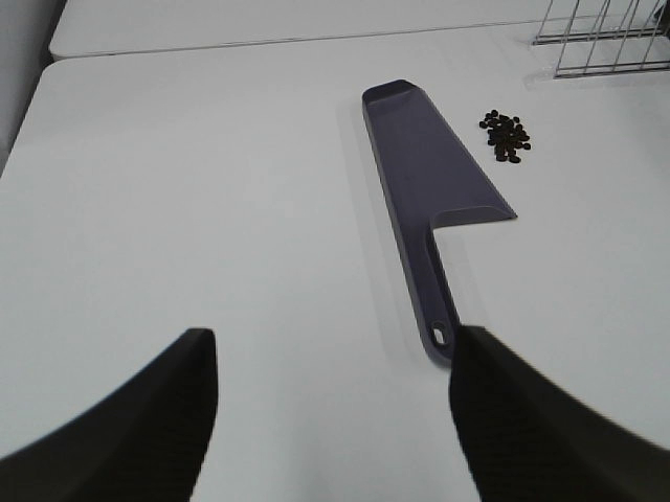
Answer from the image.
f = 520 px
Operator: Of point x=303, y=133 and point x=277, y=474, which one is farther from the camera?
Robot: Point x=303, y=133
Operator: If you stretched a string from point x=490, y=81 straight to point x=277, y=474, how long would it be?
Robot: 501 millimetres
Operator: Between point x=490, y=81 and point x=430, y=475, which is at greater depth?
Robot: Point x=490, y=81
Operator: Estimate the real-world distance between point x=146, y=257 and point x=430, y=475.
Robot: 295 millimetres
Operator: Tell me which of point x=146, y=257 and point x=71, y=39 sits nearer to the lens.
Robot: Point x=146, y=257
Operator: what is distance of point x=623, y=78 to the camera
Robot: 628 millimetres
